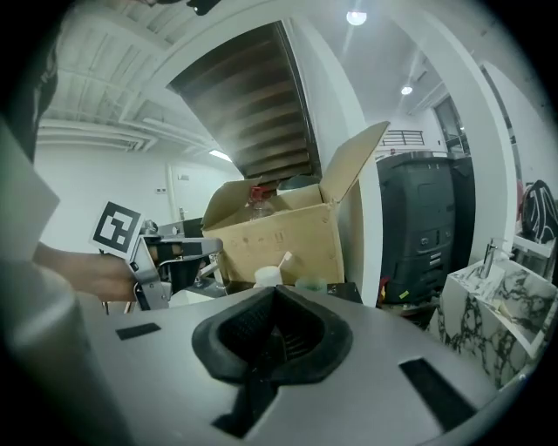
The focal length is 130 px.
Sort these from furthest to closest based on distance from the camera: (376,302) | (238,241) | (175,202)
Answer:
(175,202), (376,302), (238,241)

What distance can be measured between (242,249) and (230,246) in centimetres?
5.6

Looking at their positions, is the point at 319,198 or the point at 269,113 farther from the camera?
the point at 269,113

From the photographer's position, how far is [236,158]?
6.827 ft

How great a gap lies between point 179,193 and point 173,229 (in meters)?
1.911

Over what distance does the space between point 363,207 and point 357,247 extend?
24.3 centimetres

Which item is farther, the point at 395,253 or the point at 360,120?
the point at 395,253

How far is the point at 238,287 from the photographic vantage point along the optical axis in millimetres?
481

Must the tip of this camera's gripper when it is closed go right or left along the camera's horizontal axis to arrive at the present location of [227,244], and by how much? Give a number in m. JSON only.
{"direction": "left", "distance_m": 0.177}

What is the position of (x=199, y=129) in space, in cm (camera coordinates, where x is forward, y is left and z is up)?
(189.7, 138.9, 163.4)

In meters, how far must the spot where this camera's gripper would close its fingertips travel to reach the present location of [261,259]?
0.352

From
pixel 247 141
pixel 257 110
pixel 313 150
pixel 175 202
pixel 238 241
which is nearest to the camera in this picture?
pixel 238 241

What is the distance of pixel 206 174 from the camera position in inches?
120.18

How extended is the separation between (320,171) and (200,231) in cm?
209.2

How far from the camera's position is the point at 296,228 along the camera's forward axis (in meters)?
0.371

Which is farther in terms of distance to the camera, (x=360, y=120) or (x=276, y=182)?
(x=276, y=182)

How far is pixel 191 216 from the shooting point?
2545 mm

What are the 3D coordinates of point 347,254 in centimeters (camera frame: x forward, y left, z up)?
(88.6, -52.3, -25.7)

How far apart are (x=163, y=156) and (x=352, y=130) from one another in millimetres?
3059

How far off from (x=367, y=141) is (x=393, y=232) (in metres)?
0.614

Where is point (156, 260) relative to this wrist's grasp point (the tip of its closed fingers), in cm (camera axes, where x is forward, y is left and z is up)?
(2.8, 15.2, 0.0)

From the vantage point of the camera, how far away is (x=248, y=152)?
2004 millimetres

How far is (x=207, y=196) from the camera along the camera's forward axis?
3.061 meters

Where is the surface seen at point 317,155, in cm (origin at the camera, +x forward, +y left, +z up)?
(214.6, -73.3, 114.5)

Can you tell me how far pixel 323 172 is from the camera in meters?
2.046

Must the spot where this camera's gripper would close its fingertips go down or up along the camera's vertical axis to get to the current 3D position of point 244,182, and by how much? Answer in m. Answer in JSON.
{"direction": "up", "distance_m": 0.241}

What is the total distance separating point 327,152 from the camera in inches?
48.48
